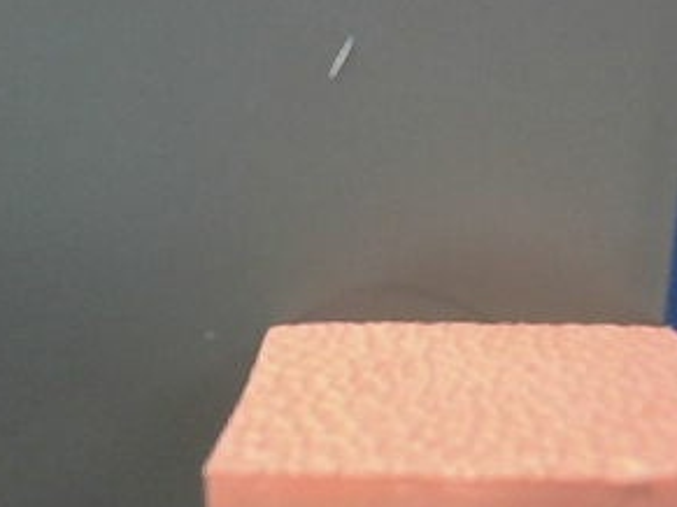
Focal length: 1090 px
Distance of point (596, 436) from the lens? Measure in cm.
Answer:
11.1
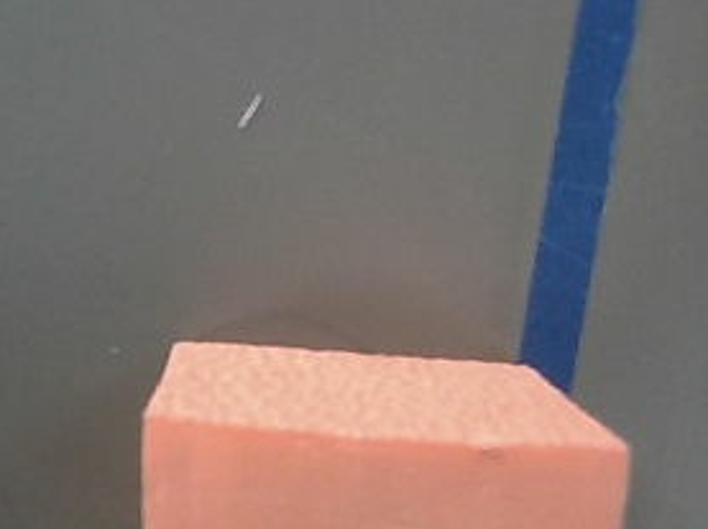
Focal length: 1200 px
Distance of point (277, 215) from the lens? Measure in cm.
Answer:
19.8
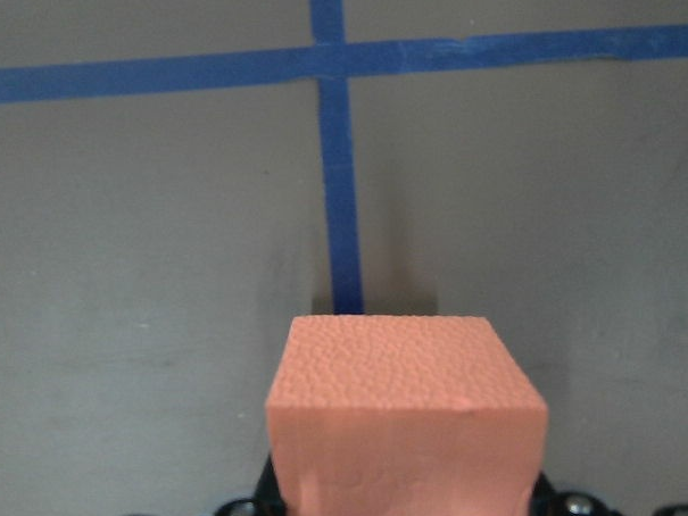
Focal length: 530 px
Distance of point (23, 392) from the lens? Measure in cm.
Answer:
18.4
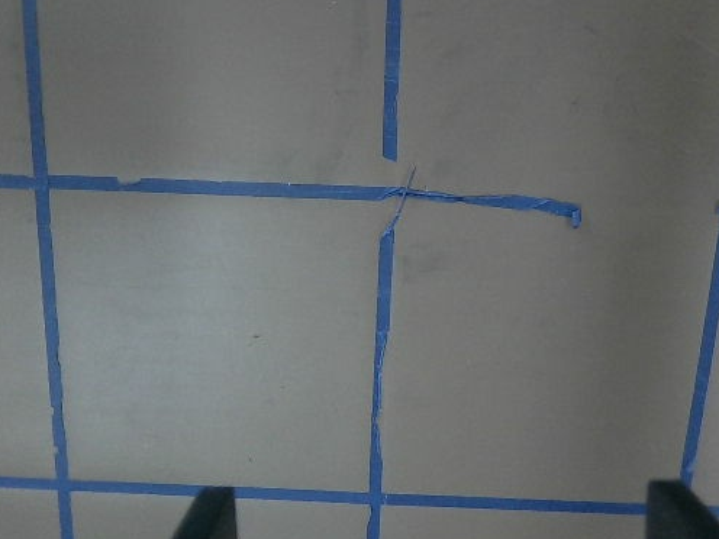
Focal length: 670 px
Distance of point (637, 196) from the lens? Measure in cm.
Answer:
46.0
